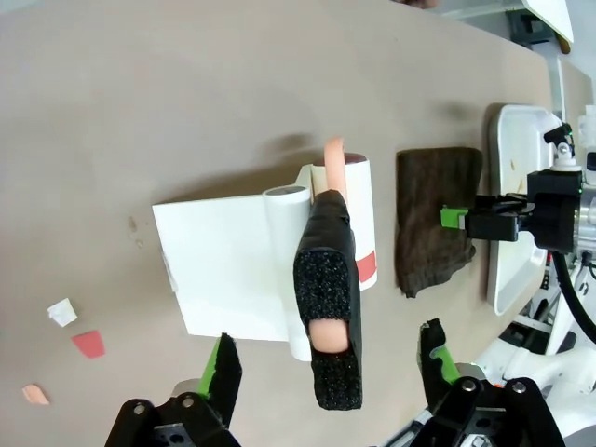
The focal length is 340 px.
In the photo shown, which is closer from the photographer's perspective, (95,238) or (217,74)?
(95,238)

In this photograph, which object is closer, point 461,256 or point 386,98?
point 386,98

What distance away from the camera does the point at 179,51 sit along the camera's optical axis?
20.3 cm

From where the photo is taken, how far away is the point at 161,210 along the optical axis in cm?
21.5

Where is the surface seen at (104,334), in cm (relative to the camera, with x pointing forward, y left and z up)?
(21.1, 14.1, -7.8)

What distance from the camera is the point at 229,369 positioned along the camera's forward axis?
119mm

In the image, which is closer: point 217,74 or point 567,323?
point 217,74

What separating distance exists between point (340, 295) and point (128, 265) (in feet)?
0.534

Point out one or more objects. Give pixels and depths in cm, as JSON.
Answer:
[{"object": "black shoe", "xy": [328, 278], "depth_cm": 12.0}]

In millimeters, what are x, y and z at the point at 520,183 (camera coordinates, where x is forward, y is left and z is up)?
(538, -416, 84)

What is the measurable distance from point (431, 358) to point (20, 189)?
242mm

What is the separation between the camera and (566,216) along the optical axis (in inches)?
10.53

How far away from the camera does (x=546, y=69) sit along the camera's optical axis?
588 millimetres

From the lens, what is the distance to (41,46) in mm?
149

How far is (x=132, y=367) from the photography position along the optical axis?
0.226 m

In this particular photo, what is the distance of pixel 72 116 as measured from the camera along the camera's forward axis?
0.174 m

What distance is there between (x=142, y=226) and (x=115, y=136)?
0.064 meters

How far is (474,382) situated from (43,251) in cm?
24.3
